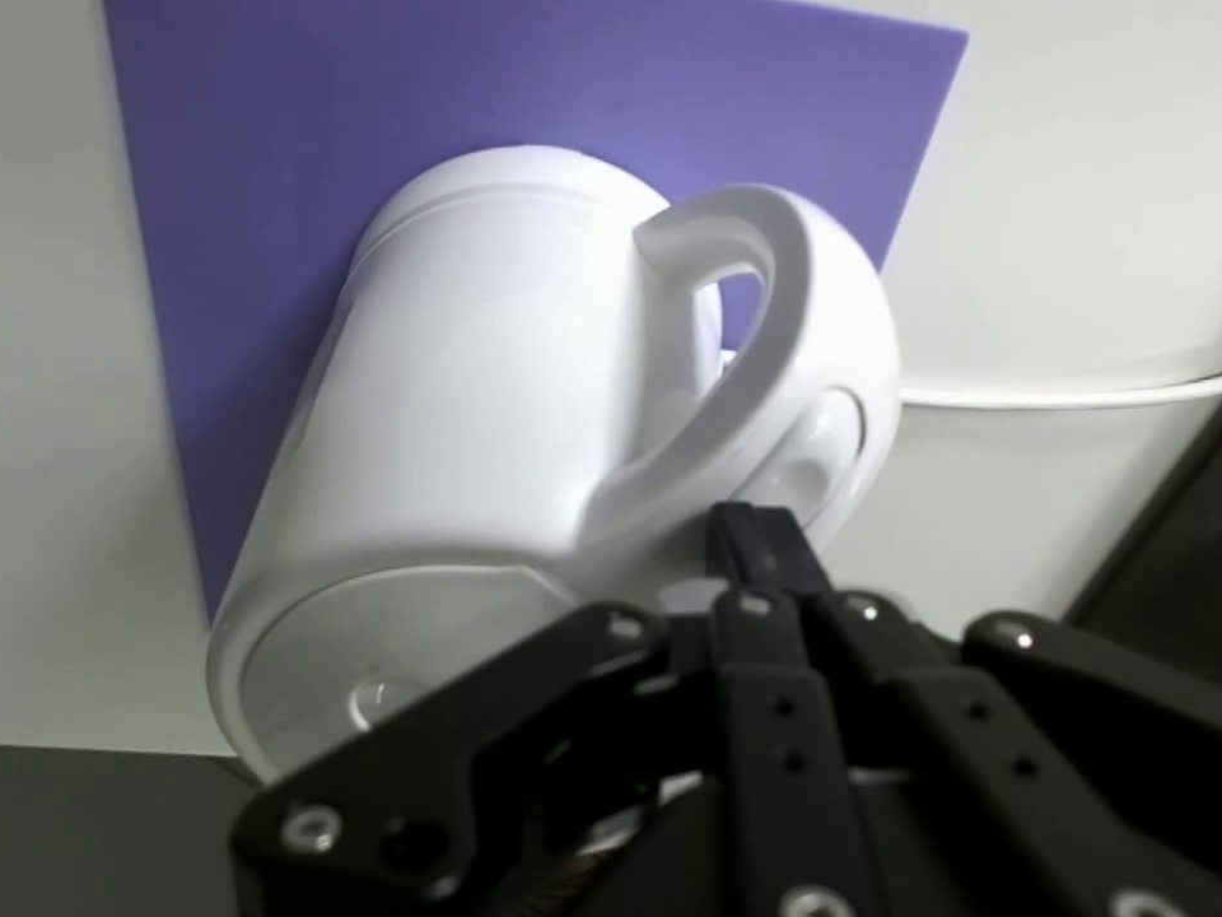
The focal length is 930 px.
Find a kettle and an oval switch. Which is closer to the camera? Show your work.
Kettle: at (456, 383), depth ≈ 20.7 cm
Oval switch: at (816, 460), depth ≈ 17.5 cm
Compare the depths: 17.5 < 20.7
Closer to the camera: oval switch
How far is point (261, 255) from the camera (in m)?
0.333
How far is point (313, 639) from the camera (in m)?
0.188
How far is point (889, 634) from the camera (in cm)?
12.1
